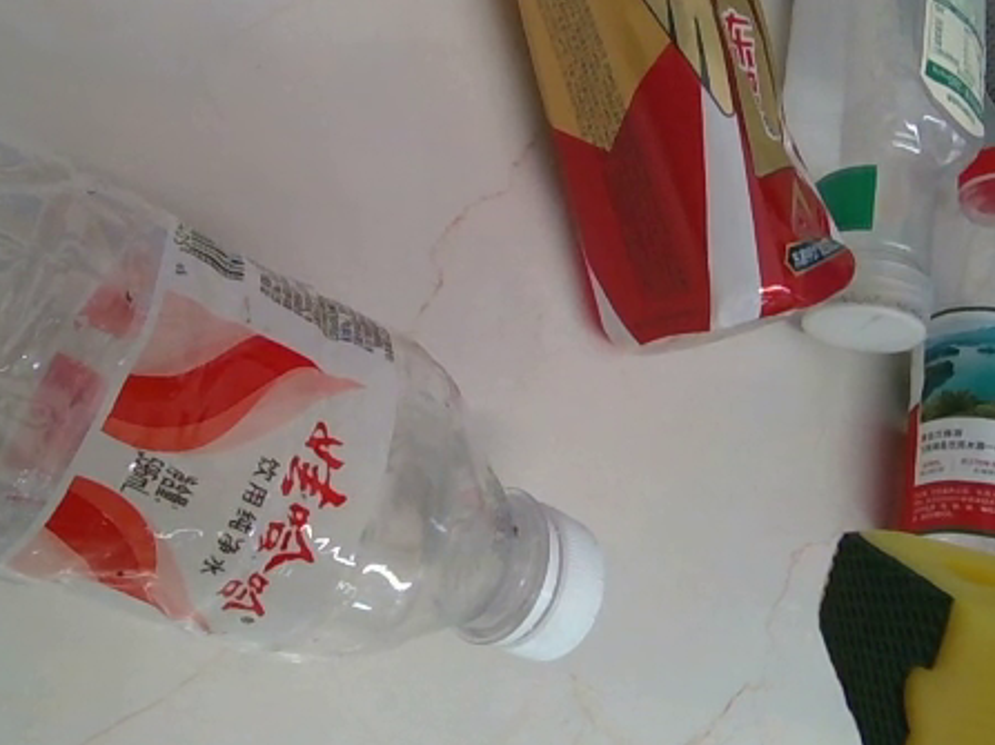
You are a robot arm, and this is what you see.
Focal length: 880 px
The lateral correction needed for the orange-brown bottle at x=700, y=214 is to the right.
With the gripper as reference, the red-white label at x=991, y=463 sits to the right.
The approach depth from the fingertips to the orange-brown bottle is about 14.1 cm.
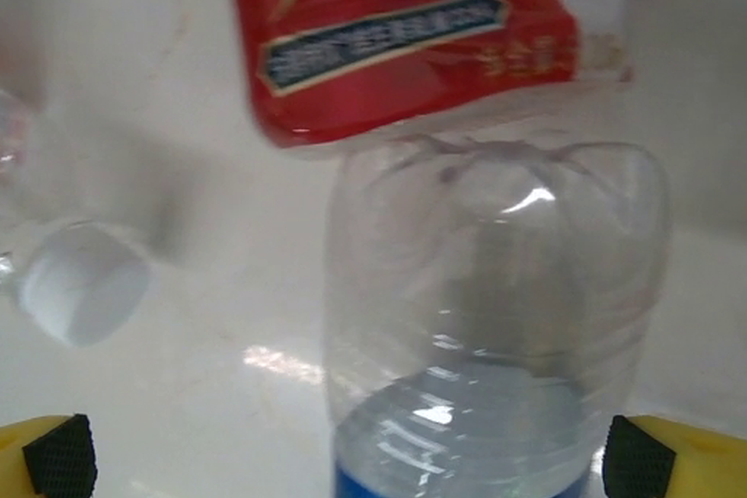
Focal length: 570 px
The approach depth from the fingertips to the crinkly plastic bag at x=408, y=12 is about 2.0 cm.
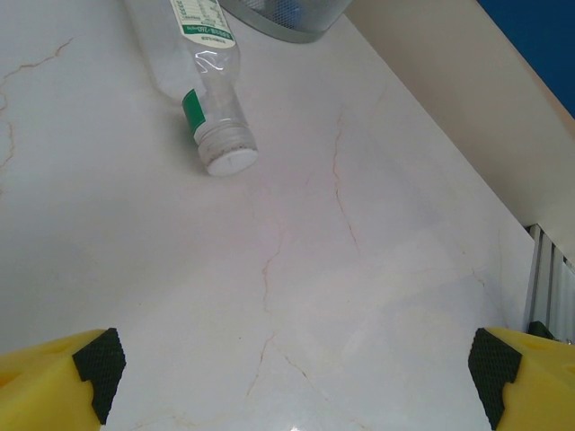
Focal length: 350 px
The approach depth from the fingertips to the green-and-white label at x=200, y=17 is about 21.3 cm.
